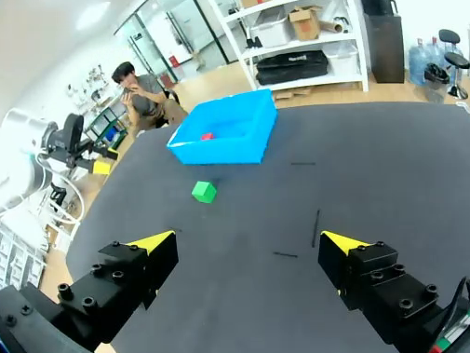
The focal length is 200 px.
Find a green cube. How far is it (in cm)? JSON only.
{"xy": [204, 192], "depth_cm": 35.5}
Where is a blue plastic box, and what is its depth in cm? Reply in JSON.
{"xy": [241, 119], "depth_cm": 50.7}
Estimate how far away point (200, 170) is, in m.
0.45
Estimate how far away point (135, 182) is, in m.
0.54
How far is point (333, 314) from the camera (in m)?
0.17
